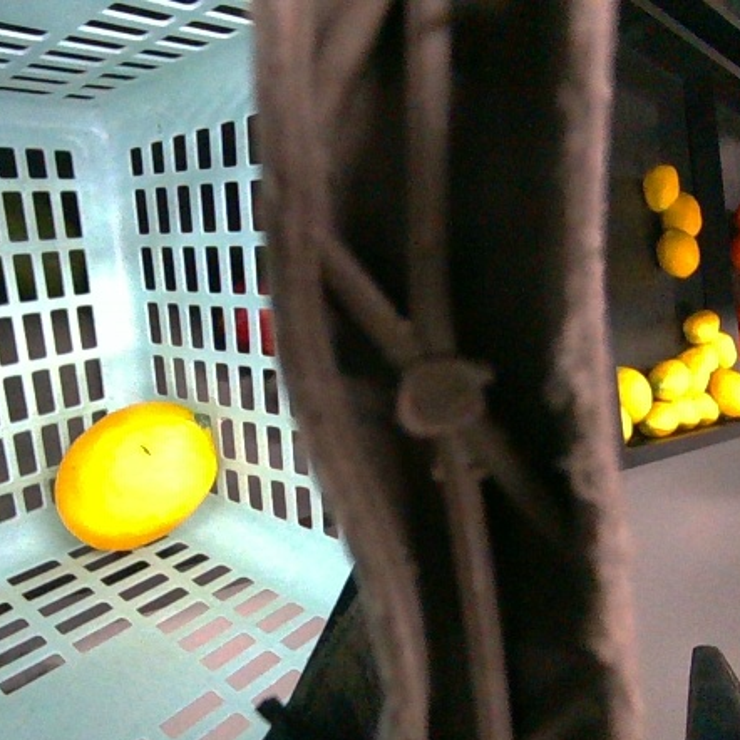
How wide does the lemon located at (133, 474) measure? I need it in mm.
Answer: 78 mm
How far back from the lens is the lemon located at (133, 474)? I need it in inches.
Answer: 12.1 in
